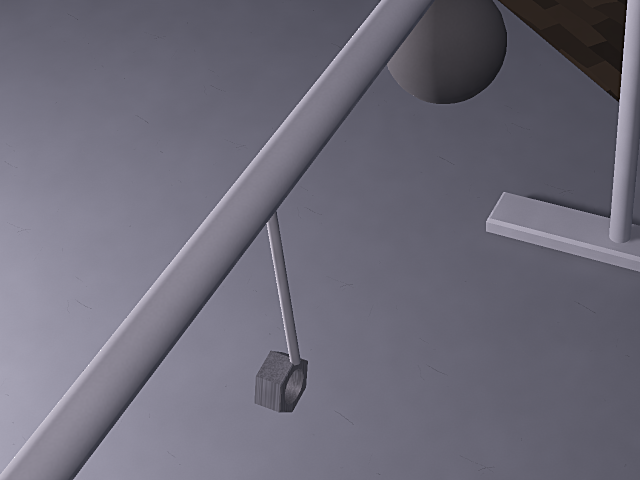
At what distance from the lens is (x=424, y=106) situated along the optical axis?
902 millimetres

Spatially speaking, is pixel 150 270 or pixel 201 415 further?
pixel 150 270

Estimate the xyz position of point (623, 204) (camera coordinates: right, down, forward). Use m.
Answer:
(0.176, -0.021, 0.747)

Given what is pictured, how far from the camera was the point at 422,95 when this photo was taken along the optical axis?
16.08 inches

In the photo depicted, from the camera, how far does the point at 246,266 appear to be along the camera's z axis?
80.2 cm

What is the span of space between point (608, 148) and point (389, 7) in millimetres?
513

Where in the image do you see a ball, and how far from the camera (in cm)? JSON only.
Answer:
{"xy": [451, 51], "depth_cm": 39.4}

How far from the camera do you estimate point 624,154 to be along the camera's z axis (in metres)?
0.72

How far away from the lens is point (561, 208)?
0.80 m

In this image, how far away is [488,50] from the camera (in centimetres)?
39.8

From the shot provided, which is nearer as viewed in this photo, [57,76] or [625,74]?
[625,74]

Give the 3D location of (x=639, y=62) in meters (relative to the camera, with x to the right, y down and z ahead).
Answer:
(0.169, -0.094, 0.678)

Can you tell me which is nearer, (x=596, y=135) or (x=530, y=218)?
(x=530, y=218)

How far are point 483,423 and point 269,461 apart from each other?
0.385 ft

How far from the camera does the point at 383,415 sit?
70.6cm

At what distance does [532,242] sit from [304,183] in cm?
16.0

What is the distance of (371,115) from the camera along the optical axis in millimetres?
901

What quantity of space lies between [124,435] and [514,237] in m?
0.27
